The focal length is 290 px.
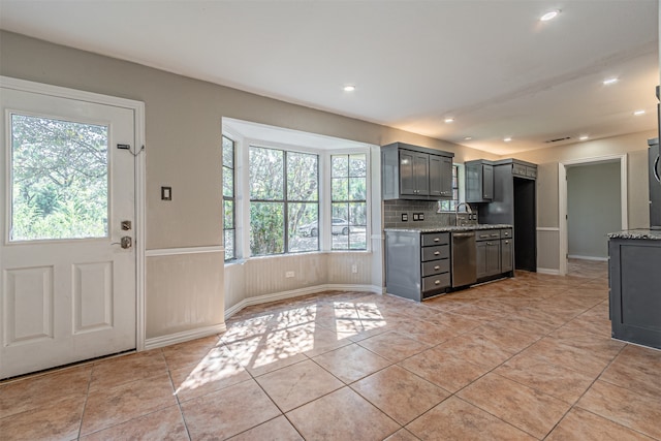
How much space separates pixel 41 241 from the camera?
7.20 ft

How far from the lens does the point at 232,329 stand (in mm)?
2986

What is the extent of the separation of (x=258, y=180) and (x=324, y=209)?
3.60 feet

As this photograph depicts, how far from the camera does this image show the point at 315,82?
2.95m

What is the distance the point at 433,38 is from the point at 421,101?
1.29 meters

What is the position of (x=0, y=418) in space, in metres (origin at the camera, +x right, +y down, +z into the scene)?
(-1.89, 1.14, 1.68)

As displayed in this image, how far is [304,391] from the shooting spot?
189cm

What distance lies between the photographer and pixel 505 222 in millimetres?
5492

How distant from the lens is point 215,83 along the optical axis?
2.91m

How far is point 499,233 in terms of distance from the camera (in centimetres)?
504

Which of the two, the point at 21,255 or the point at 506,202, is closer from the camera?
the point at 21,255

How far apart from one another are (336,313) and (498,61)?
2.99 meters

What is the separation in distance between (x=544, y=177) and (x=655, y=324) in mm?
4082

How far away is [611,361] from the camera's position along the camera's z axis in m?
2.22

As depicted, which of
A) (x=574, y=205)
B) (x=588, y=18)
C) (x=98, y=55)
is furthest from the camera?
(x=574, y=205)

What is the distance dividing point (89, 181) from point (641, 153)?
7.47 m

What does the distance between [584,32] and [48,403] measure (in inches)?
175

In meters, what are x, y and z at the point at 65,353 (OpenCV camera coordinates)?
(-2.05, 1.03, 2.27)

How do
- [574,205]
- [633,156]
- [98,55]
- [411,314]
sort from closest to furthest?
[98,55], [411,314], [633,156], [574,205]

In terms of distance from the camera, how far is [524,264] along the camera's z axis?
592 cm

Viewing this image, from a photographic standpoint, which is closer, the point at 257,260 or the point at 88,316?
the point at 88,316

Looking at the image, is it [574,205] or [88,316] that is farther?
[574,205]

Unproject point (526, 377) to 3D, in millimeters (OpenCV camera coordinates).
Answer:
(1346, 1080, 2018)
